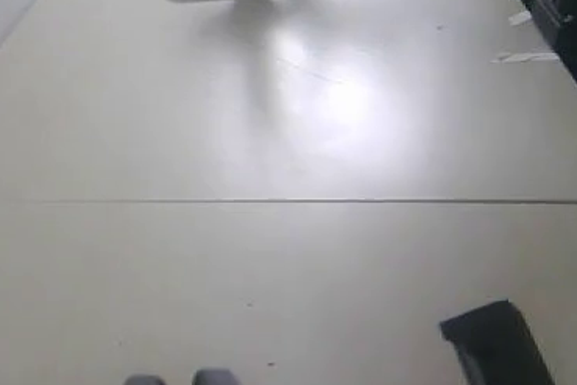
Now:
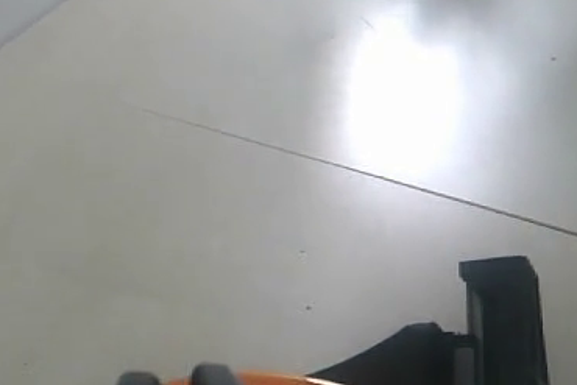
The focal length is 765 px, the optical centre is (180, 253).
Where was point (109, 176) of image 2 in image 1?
[39, 283]
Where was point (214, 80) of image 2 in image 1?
[119, 148]
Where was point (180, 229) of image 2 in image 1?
[124, 319]
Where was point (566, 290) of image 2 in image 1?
[519, 264]
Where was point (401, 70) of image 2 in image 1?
[299, 83]
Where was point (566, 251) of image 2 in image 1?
[508, 223]
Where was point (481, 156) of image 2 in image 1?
[398, 149]
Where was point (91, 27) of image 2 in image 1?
out of view
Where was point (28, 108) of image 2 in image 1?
out of view
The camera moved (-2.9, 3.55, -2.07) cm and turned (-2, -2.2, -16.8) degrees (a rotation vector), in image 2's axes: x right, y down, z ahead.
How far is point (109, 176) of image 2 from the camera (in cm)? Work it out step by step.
Match in image 1: (39, 283)
Lens distortion: small
Without the rotation = (39, 283) rotated by (2, 2.2, 16.8) degrees = (70, 219)
Shift in y = 219 − 176 = 43 px
Pixels from centre = 219 − 253 = -34 px
Depth = (focal length × move down − pixels from centre × move ahead) ÷ shift = (765 × 3.55 − (-34) × (-2.07)) ÷ 43 = (2715.75 − 70.38) ÷ 43 = 2645.37 ÷ 43 = 61.5 cm
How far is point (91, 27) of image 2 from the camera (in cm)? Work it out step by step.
Match in image 1: out of view, so can't triangulate
Estimated depth ≈ 83.6 cm
